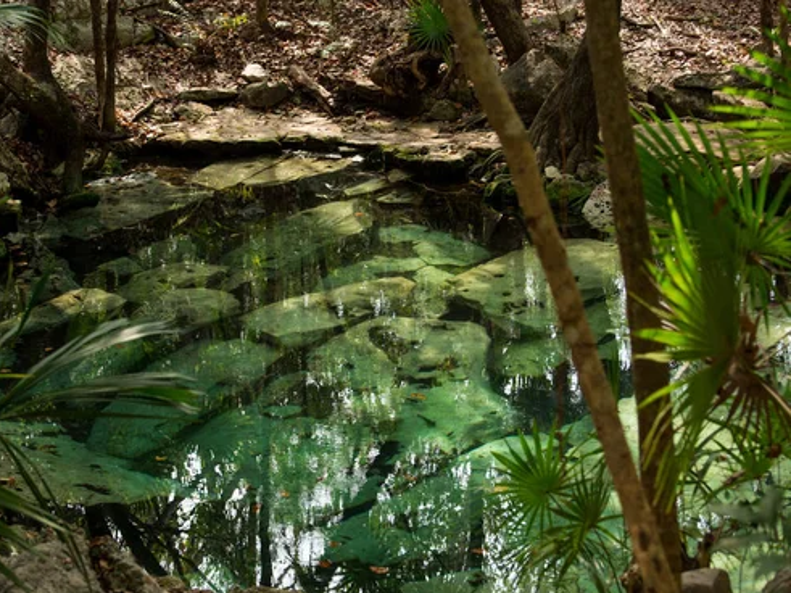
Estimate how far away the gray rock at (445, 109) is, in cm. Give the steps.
Endpoints: (425, 114), (460, 114)
Physical size ≈ 38.2 cm
Size in the image = 460 - 425 = 35 px
Focal length ≈ 1010 px
Distance = focal length * physical size / size in the image = 1010 * 38.2 / 35 = 1102.3 cm
